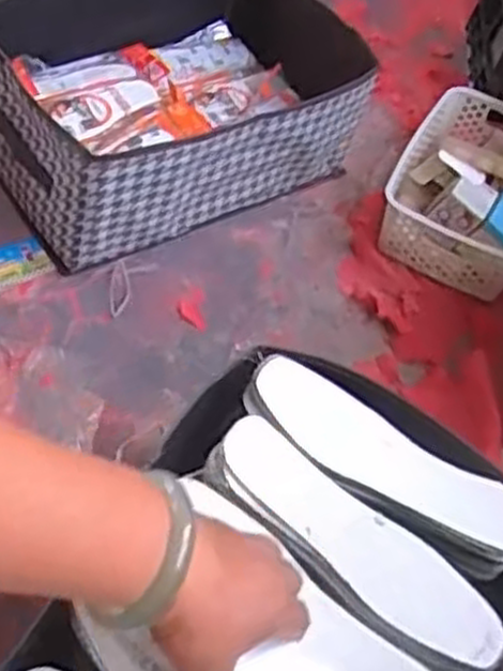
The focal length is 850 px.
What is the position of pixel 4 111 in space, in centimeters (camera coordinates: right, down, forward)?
(-28.3, -25.6, 94.4)

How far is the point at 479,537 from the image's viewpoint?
2.160 feet

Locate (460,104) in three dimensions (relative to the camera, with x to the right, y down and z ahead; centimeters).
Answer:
(29.6, -32.7, 118.8)

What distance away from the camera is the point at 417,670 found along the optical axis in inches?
23.85

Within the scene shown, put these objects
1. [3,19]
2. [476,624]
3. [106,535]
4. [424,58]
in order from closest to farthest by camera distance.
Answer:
1. [106,535]
2. [476,624]
3. [3,19]
4. [424,58]

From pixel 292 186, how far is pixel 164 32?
0.948 ft

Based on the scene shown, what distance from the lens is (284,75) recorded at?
1152 millimetres

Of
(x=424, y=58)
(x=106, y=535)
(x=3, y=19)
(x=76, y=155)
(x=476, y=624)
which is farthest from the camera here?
(x=424, y=58)

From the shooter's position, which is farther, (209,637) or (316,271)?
(316,271)

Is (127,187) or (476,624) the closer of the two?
(476,624)

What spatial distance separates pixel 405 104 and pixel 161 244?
0.51m

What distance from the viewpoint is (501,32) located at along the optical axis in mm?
1233

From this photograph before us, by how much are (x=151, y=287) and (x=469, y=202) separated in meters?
0.40

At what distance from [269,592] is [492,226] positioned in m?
0.69

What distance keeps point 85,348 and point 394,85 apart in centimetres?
70.2

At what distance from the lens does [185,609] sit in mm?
423

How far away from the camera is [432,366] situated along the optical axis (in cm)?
98.5

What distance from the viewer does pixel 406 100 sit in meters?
1.30

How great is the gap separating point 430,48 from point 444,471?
36.22 inches

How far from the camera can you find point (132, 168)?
2.758 ft

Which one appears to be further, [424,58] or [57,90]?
[424,58]

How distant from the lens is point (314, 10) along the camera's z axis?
1.11 meters

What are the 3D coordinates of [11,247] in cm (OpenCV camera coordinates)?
(-27.9, -10.2, 97.6)
